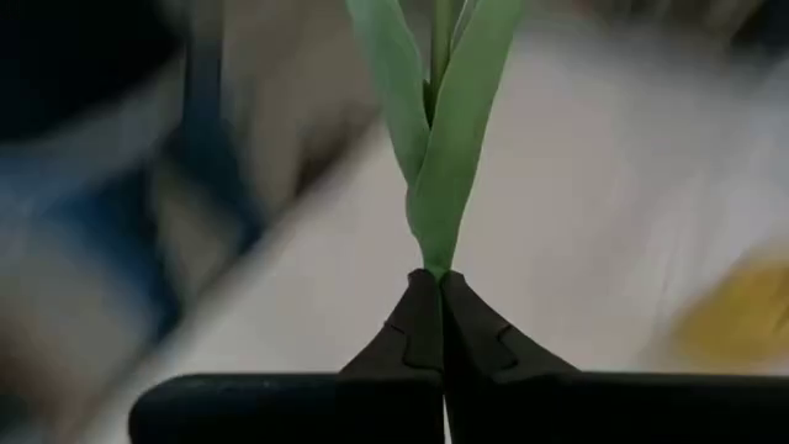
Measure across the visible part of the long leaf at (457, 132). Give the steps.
True size ~ 1.4 cm
Opposite edges: (433, 126), (482, 140)
Size in pixels = sqrt((482 - 433)**2 + (140 - 126)**2) = 51 px
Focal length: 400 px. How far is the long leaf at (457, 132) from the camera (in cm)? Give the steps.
Distance from the camera = focal length * true size / size in pixels = 400 * 1.4 / 51 = 11.0 cm
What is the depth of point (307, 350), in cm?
31.8
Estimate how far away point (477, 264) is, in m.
0.351
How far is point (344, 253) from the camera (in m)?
0.364
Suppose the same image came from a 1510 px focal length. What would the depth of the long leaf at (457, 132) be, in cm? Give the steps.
Distance from the camera = focal length * true size / size in pixels = 1510 * 1.4 / 51 = 41.5 cm
